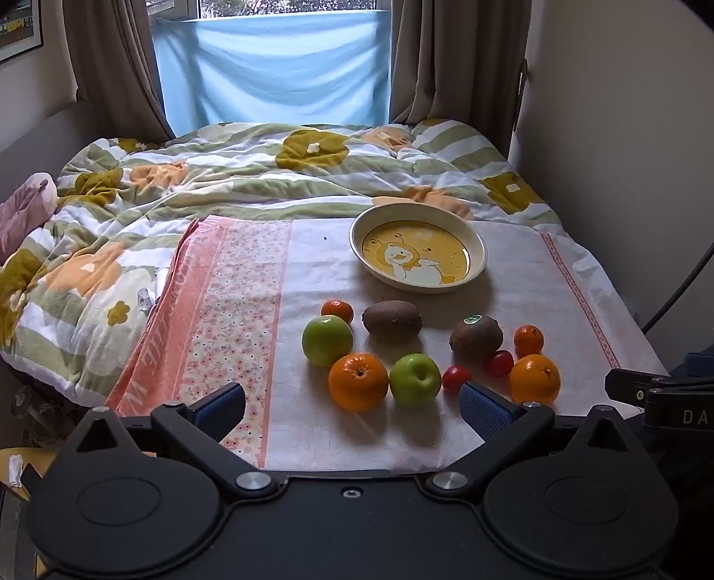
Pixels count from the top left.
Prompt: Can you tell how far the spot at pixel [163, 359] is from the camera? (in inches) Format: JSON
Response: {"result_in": 13.8}

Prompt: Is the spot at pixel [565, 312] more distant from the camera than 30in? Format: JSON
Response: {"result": false}

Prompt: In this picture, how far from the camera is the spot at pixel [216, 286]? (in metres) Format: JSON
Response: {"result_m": 0.440}

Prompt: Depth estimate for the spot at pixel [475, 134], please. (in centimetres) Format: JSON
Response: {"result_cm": 112.1}

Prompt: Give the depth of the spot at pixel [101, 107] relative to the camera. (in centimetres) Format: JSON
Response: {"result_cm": 106.2}

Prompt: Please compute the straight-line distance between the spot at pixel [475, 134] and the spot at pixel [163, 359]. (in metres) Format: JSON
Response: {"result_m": 1.290}

